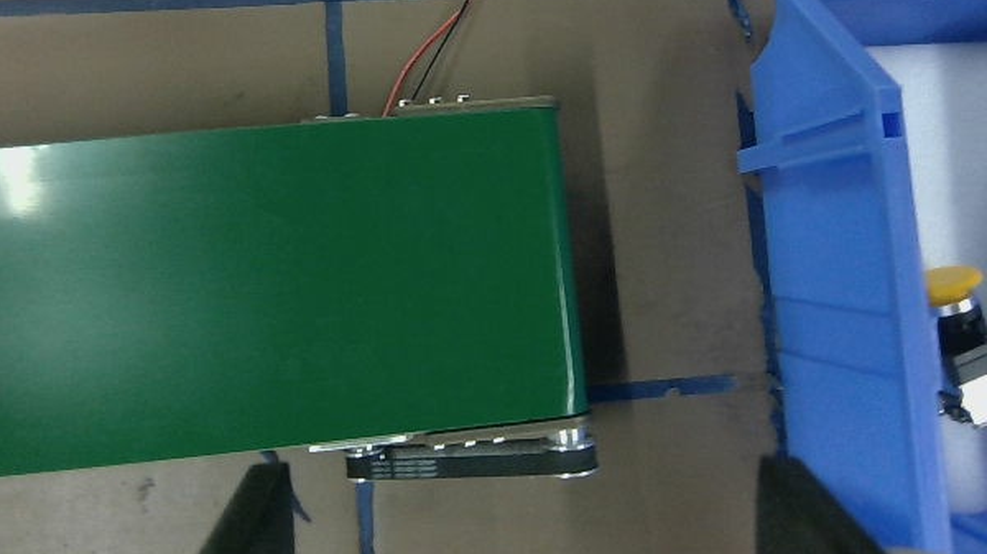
Which half, top or bottom, does the yellow button at <951, 283> occupy after the frame is given a three-quarter turn clockwise?

Top

Which vertical edge of the picture, right or left, is nearest to the yellow button at <951, 283>?

Right

To tow the blue bin at <828, 156> toward the nearer side edge of the picture, do you pull it left?

No

